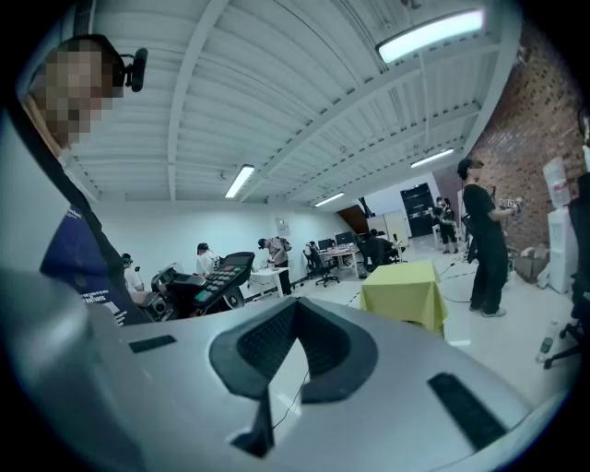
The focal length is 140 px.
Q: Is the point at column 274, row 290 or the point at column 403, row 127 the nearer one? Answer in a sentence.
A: The point at column 403, row 127 is in front.
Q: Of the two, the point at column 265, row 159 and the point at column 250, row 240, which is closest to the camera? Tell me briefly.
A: The point at column 265, row 159, it seems.
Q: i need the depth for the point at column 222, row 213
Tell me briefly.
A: Around 3.68 meters.
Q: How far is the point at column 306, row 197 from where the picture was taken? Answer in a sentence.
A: It's 5.66 meters away.
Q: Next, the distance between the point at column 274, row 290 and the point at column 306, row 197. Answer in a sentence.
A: It comes to 3.79 meters.
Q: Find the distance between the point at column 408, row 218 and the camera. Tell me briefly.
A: About 7.57 meters from the camera.
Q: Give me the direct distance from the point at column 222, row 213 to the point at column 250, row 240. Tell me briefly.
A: Estimated: 1.12 meters.
